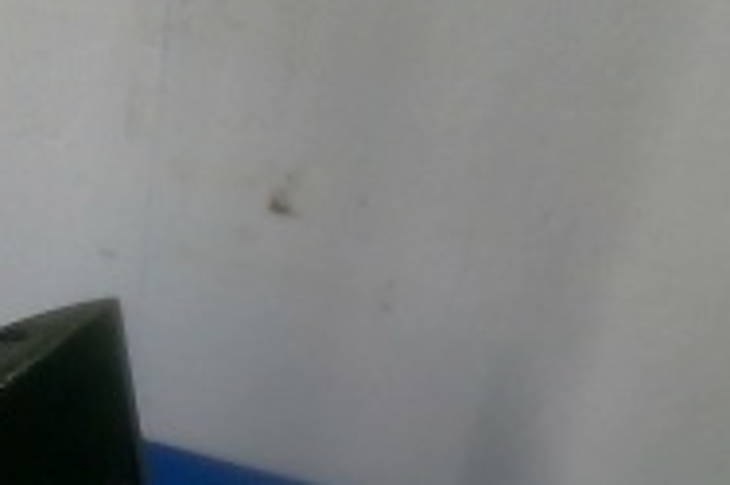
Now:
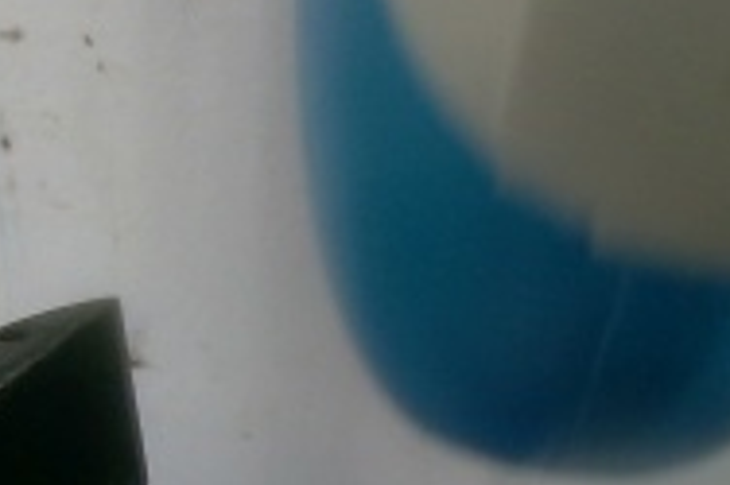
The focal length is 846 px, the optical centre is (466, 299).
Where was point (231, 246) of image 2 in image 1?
[413, 96]
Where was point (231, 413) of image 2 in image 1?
[374, 281]
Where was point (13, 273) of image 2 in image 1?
[169, 92]
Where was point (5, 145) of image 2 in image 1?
out of view
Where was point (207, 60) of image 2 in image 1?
out of view
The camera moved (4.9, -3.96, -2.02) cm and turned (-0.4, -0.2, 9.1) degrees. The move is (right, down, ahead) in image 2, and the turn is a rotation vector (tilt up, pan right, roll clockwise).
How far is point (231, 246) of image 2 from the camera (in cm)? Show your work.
Same point in image 1: (413, 96)
Lens distortion: small
Without the rotation = (413, 96) rotated by (0.4, 0.2, -9.1) degrees = (384, 101)
Parallax in x = 384 - 231 = 153 px
Pixels from centre = 384 - 466 = -82 px
Depth = (focal length * move right - pixels from centre * move ahead) / parallax = (846 * 4.9 - (-82) * (-2.02)) / 153 = (4145.4 - 165.64) / 153 = 3979.76 / 153 = 26.0 cm
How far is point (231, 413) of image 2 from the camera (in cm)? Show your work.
Same point in image 1: (374, 281)
Lens distortion: small
Without the rotation = (374, 281) rotated by (0.4, 0.2, -9.1) degrees = (375, 290)
Parallax in x = 375 - 231 = 144 px
Pixels from centre = 375 - 466 = -91 px
Depth = (focal length * move right - pixels from centre * move ahead) / parallax = (846 * 4.9 - (-91) * (-2.02)) / 144 = (4145.4 - 183.82) / 144 = 3961.58 / 144 = 27.5 cm
